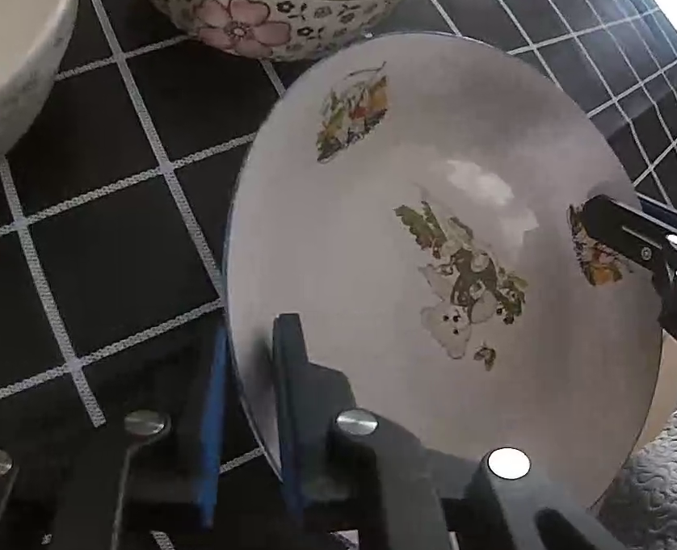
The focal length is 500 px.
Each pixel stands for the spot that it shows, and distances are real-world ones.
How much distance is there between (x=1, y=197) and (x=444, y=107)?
0.512 feet

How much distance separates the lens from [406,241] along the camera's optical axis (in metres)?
0.167

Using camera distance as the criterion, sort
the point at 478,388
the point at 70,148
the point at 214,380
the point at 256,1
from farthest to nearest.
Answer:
the point at 478,388, the point at 70,148, the point at 256,1, the point at 214,380

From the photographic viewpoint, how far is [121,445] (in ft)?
0.229

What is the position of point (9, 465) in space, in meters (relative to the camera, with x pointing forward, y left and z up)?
(0.061, 0.049, -0.033)

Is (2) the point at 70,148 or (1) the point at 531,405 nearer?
(2) the point at 70,148

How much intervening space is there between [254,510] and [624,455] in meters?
0.129

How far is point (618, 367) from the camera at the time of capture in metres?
0.172

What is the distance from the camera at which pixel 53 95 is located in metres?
0.139

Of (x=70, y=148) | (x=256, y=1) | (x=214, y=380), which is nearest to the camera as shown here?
(x=214, y=380)

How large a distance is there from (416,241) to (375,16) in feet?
0.248

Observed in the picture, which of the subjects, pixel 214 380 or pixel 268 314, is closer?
pixel 214 380

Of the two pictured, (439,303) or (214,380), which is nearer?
(214,380)

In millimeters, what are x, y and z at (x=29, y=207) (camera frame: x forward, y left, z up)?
(131, 95, 18)

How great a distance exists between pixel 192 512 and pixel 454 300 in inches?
4.87

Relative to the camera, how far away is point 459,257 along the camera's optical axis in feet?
0.574

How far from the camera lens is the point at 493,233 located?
0.183 metres

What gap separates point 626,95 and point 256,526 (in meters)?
0.306

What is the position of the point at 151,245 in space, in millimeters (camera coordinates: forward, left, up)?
(144, 57, 8)

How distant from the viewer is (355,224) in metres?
0.159

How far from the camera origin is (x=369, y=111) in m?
0.158

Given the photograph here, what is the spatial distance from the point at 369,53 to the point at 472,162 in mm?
62

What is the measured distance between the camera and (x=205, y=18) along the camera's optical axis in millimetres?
127
